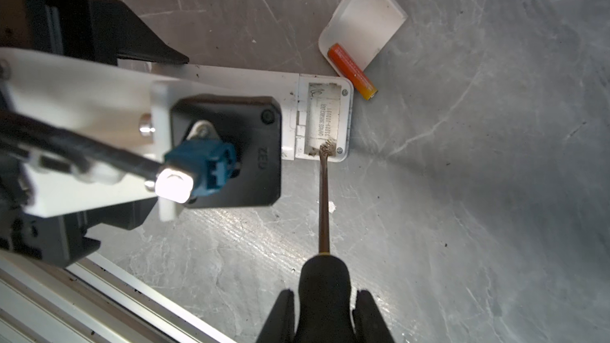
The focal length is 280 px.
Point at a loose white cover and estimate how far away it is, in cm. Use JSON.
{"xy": [365, 21], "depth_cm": 19.7}
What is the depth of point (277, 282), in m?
0.21
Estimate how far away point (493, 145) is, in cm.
18.7
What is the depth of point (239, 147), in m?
0.08
